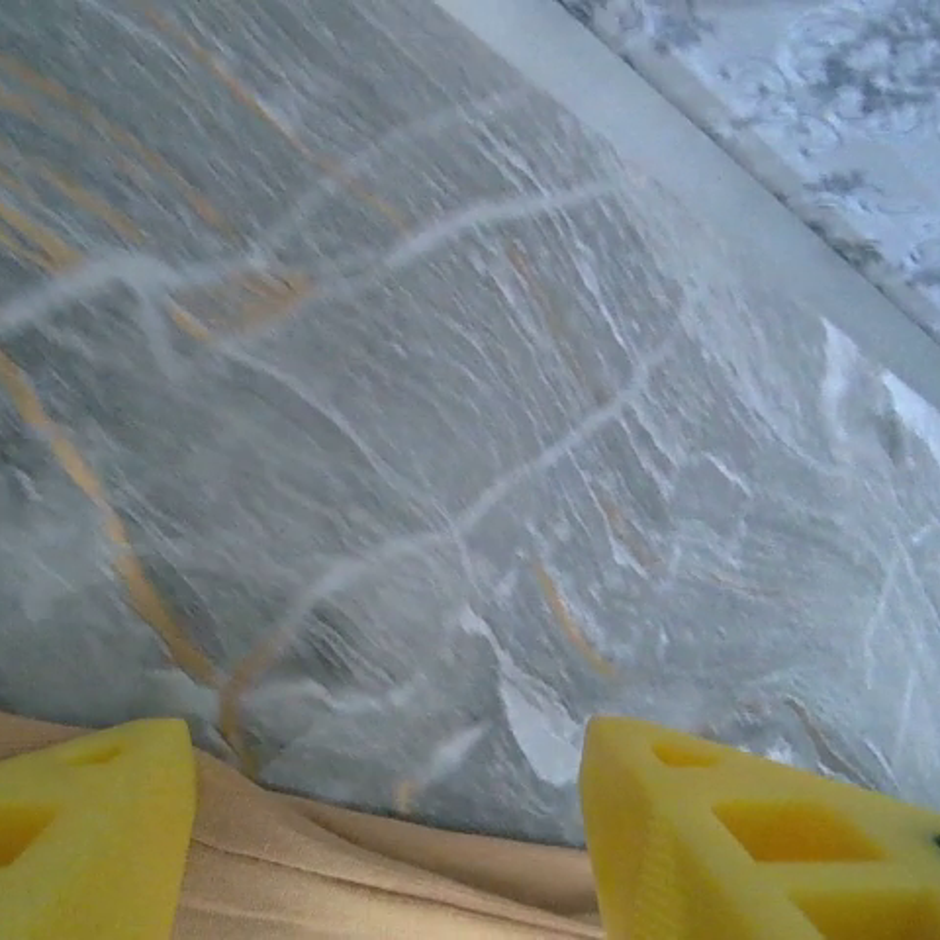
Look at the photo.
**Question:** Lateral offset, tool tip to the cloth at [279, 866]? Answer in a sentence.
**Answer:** The arm's lateral step to align the jaws with the cloth at [279, 866] is 1.4 centimetres left.

